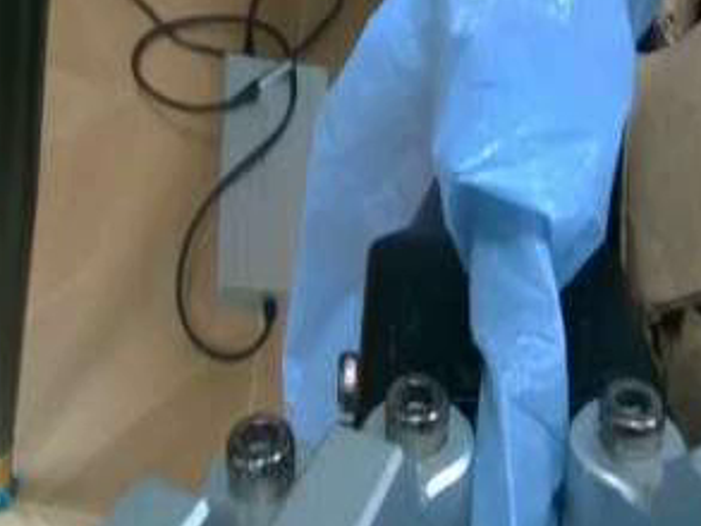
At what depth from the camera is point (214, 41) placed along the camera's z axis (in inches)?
40.97

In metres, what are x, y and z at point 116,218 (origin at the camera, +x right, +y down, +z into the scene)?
(-0.270, -0.039, 0.926)

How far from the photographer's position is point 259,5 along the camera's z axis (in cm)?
108.2

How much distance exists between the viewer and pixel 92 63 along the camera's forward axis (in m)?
0.99

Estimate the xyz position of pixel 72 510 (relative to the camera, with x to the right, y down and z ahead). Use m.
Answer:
(-0.275, 0.185, 0.808)

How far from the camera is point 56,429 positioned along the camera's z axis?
83.2 cm

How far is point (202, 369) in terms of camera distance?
2.904 feet

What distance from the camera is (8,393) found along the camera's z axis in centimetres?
67.2

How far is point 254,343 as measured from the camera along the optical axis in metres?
0.91

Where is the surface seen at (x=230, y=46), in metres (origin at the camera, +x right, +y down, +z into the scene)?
(-0.158, -0.217, 1.045)

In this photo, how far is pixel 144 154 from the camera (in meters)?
0.96

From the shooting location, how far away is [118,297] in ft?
2.94

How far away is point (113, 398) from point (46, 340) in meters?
0.09
